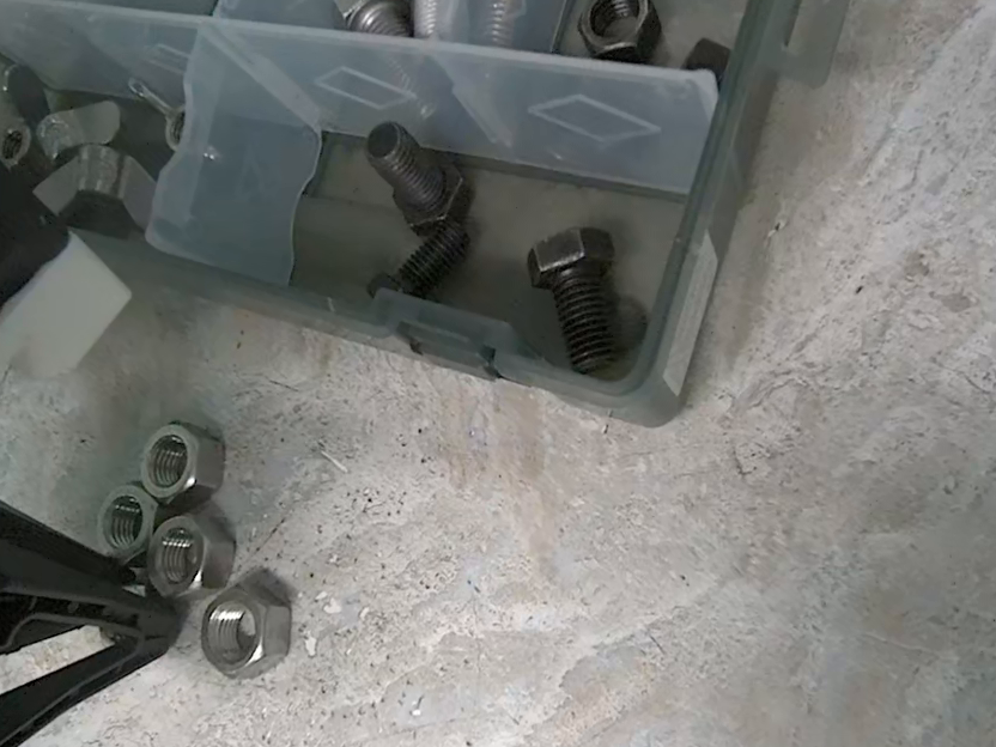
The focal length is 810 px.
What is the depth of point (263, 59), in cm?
22.9
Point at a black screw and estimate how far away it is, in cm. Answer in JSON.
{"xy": [572, 257], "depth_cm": 21.3}
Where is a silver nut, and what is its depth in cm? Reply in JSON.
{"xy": [189, 557], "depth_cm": 26.3}
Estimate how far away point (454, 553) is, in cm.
23.6
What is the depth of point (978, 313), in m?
0.199
